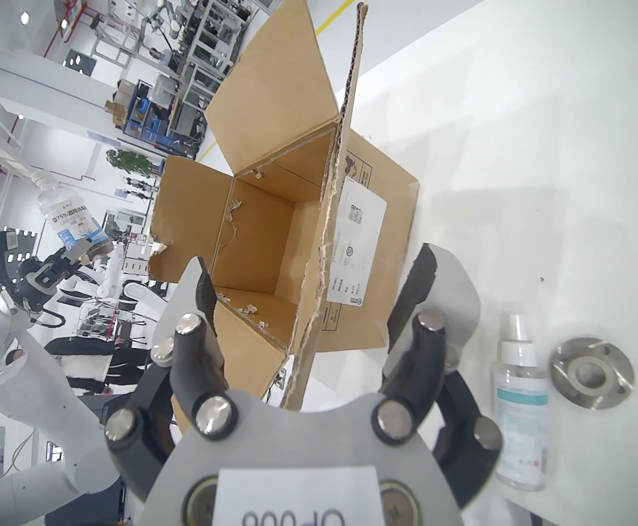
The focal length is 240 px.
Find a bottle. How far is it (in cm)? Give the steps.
Location: (521, 382)
Opposite edges: (519, 314), (521, 489)
Size in pixels = √((521 - 519)² + (489 - 314)²) = 175 px
Real size ≈ 13.9 cm
Depth = focal length · real size / size in pixels = 240 · 13.9 / 175 = 19.1 cm
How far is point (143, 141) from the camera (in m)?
4.988
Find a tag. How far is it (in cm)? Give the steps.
Location: (362, 208)
Opposite edges: (339, 302), (366, 188)
Size in pixels = √((366 - 339)² + (302 - 188)²) = 117 px
Real size ≈ 12.6 cm
Depth = focal length · real size / size in pixels = 240 · 12.6 / 117 = 25.8 cm
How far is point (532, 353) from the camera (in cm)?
18.6
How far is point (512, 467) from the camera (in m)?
0.170
